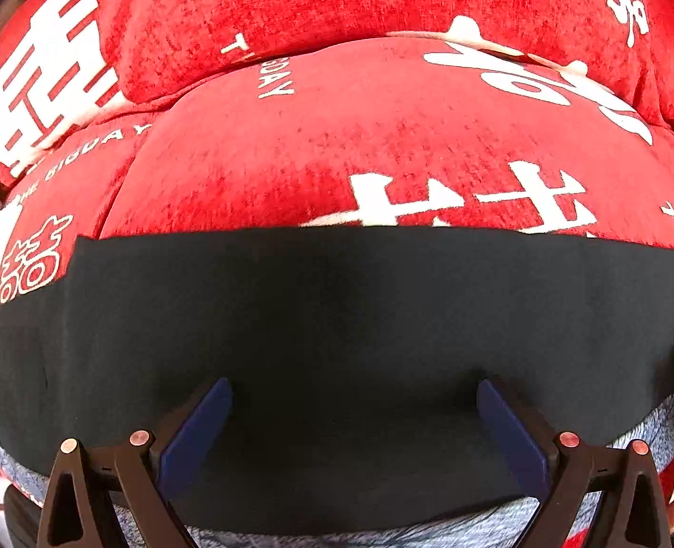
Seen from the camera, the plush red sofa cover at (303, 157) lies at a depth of 17.8cm.
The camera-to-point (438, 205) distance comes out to 15.1cm.
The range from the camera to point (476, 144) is 17.3cm.
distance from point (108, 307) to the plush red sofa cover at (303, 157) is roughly 14.8cm
